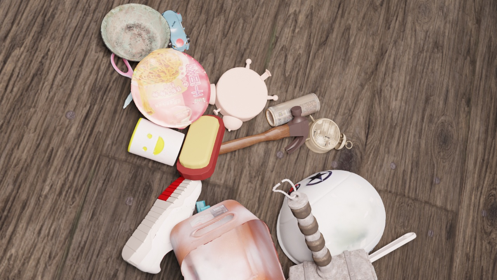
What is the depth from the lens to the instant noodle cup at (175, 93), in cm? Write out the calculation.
Edges: (170, 48), (170, 128)
True span across the line of sight ≈ 18.7 cm
Apparent span = 128 − 48 = 80 px
Focal length ≈ 360 px
Distance from the camera = focal length × true span / apparent span = 360 × 18.7 / 80 = 84.2 cm
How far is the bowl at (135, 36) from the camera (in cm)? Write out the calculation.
Edges: (100, 31), (170, 31)
True span across the line of sight ≈ 16.7 cm
Apparent span = 170 − 100 = 70 px
Distance from the camera = focal length × true span / apparent span = 360 × 16.7 / 70 = 85.9 cm
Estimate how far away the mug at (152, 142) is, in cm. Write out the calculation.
Edges: (132, 133), (179, 151)
True span across the line of sight ≈ 11.6 cm
Apparent span = √((179 − 132)² + (151 − 133)²) = 50 px
Distance from the camera = focal length × true span / apparent span = 360 × 11.6 / 50 = 83.5 cm
